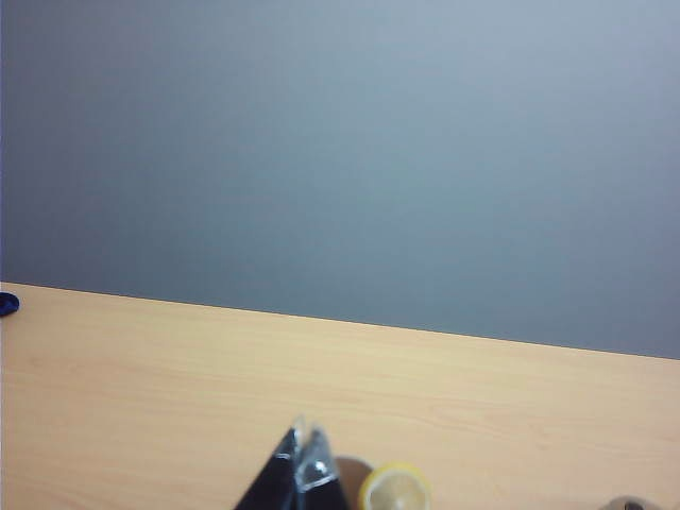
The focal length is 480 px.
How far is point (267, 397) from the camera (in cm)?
57.4
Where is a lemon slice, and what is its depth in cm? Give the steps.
Position in the image: (395, 491)
Opposite edges: (361, 486), (428, 486)
Size in pixels = 428 - 361 = 67 px
Physical size ≈ 4.9 cm
Depth = focal length * physical size / size in pixels = 480 * 4.9 / 67 = 35.1 cm
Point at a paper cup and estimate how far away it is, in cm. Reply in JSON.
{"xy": [351, 471], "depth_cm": 37.2}
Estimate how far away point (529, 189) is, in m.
0.67
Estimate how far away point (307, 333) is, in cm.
72.0
